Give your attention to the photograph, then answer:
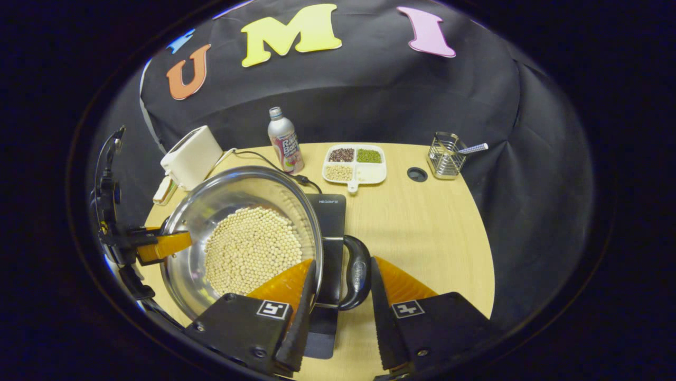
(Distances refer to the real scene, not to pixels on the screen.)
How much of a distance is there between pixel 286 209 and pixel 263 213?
45 millimetres

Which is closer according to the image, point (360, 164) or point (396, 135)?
point (360, 164)

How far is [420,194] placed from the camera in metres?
0.36

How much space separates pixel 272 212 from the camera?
9.29 inches

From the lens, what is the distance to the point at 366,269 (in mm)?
135

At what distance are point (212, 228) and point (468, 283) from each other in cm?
47.9

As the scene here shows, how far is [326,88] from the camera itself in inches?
18.18

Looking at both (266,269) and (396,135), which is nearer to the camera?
(266,269)

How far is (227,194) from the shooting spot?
9.11 inches

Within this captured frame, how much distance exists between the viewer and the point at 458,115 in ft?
1.45

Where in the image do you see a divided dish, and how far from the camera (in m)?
(355, 164), 0.426 m

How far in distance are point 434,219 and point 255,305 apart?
0.35m

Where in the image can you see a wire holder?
(443, 156)

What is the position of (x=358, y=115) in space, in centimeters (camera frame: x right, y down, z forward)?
(6.7, -31.7, 53.9)

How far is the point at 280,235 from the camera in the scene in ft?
0.71

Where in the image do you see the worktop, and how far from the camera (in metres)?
[433,222], 0.307 metres

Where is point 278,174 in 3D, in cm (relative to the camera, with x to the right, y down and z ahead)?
(-7.6, -2.9, 20.2)

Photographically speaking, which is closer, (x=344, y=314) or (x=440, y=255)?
(x=344, y=314)

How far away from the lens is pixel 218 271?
184 millimetres

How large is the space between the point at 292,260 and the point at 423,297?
16.1cm
